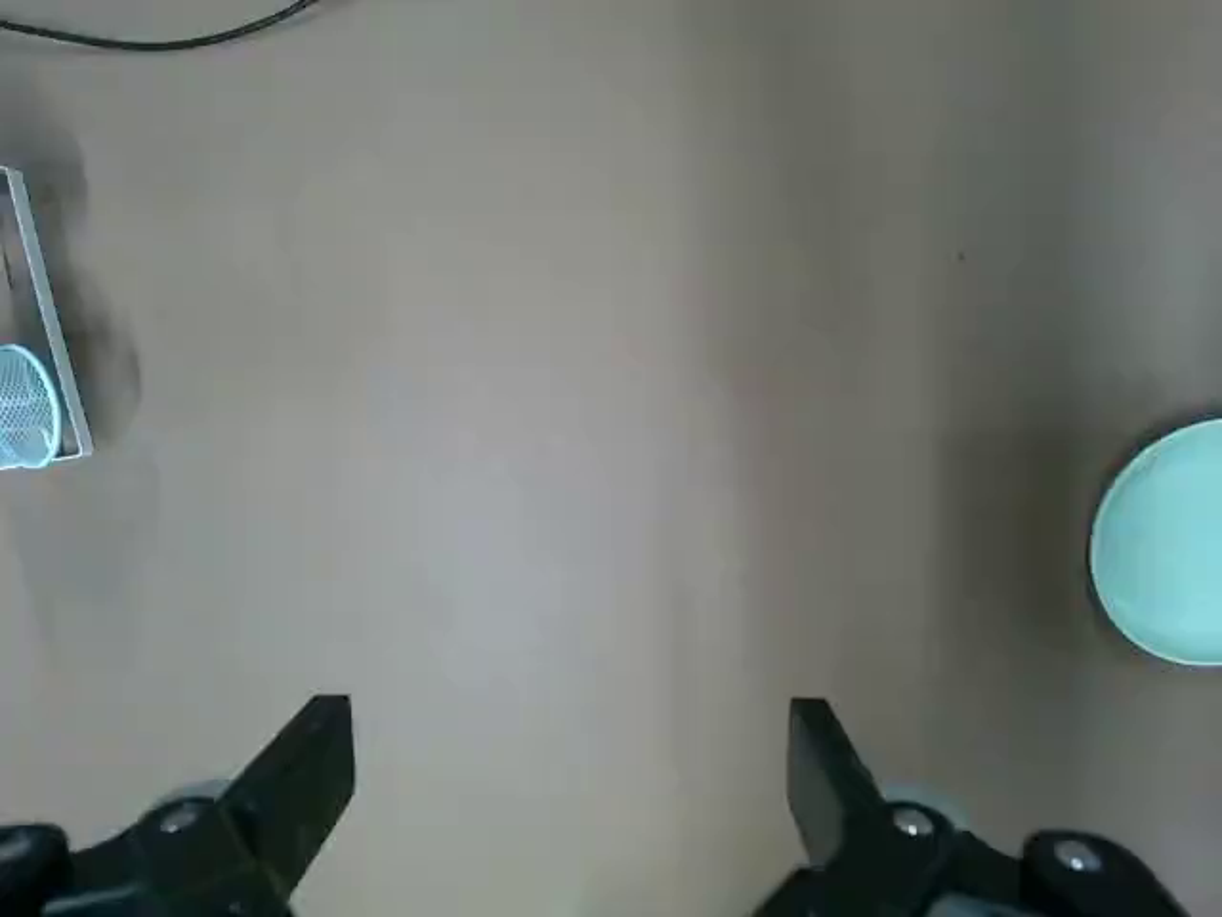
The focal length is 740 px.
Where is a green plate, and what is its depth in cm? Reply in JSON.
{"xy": [1163, 545], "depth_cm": 60.0}
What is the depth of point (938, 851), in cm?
9.0
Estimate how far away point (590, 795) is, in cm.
64.8
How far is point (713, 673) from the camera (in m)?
0.63
